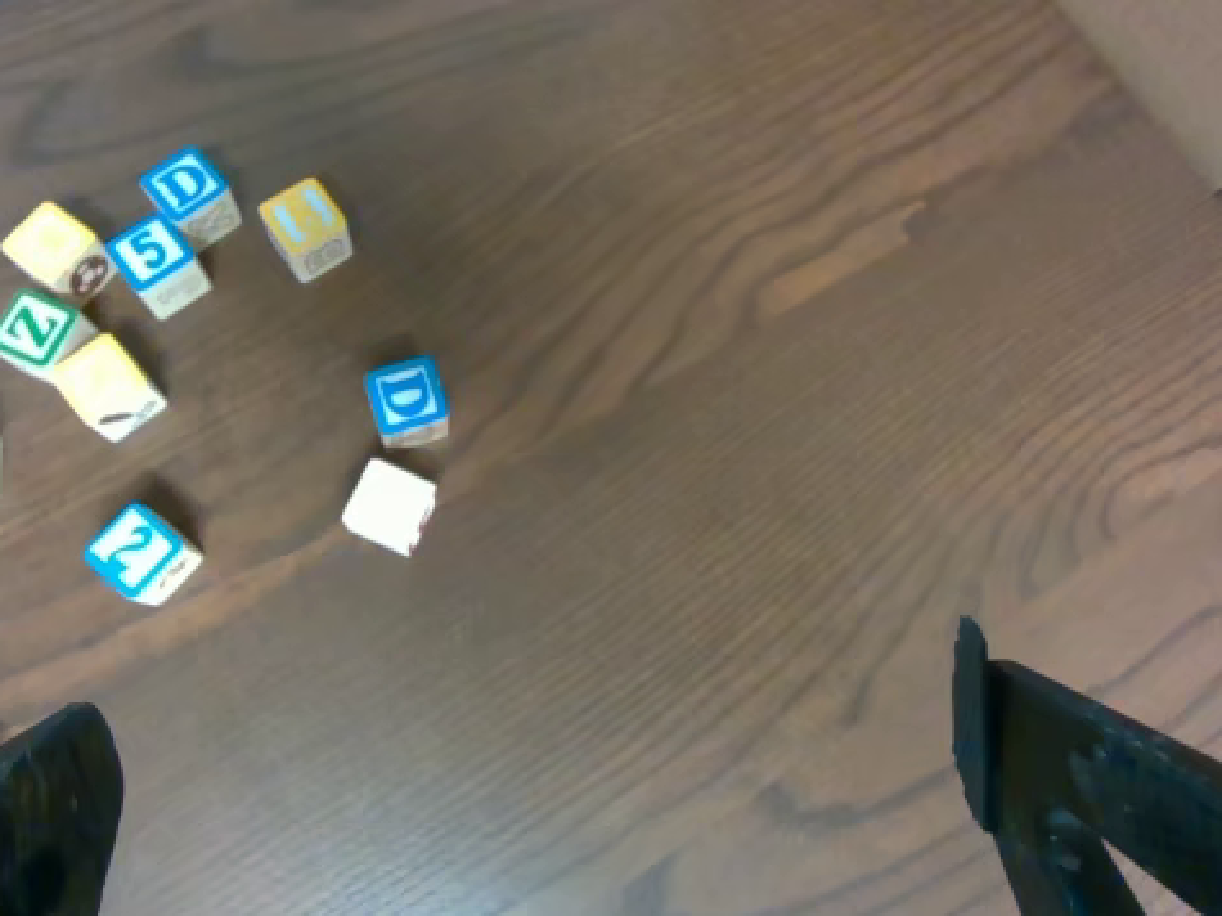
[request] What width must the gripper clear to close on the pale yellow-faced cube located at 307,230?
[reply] Approximately 35 millimetres
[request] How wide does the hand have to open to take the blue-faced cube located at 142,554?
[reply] Approximately 38 millimetres
